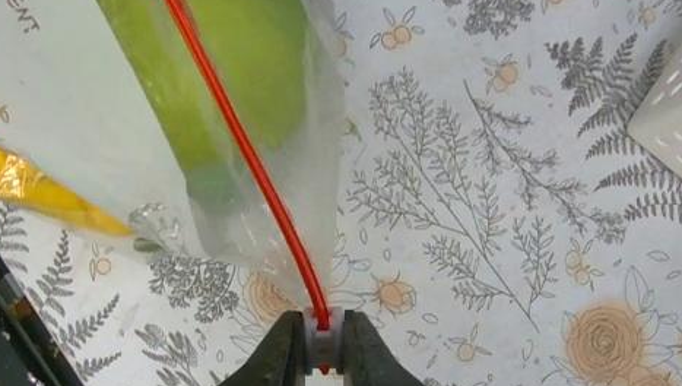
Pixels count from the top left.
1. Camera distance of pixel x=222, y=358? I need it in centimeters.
around 30 cm
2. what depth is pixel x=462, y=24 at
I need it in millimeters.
around 346 mm
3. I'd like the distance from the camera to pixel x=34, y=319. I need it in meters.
around 0.30 m
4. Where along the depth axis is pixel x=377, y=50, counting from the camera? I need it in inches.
around 13 in
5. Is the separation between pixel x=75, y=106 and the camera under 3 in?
no
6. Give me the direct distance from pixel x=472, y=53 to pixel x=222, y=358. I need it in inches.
around 8 in
